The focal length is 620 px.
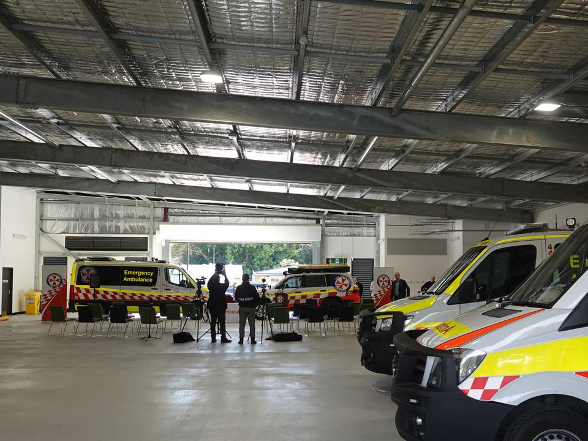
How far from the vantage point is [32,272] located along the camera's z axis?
82.4 ft

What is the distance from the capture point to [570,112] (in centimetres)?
1037

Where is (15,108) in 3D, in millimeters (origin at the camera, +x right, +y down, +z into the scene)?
(-5465, -2198, 12483)

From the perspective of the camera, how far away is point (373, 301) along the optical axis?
808 inches

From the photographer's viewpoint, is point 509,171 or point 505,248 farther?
point 509,171

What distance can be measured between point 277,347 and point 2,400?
619 centimetres

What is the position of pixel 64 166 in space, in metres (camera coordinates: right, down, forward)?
(-6.94, -1.62, 19.16)

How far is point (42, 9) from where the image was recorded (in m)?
7.76

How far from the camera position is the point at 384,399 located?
7.42 meters

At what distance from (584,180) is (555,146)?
261 inches

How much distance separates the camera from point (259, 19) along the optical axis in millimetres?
7604

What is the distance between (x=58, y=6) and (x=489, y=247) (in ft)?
19.9

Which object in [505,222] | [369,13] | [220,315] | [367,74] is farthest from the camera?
[505,222]

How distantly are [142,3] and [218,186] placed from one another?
47.0 ft

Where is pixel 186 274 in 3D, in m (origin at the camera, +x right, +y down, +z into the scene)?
(-3.51, 1.75, 20.49)

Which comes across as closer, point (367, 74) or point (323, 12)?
point (323, 12)

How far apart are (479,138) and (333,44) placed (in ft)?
11.8

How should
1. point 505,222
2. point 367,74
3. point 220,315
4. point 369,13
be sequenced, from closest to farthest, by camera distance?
point 369,13 < point 367,74 < point 220,315 < point 505,222

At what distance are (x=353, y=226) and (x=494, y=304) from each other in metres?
24.3

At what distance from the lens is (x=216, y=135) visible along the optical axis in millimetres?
13771

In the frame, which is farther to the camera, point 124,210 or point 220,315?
point 124,210

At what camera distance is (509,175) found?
1635 cm

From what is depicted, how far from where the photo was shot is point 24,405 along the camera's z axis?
7260 millimetres
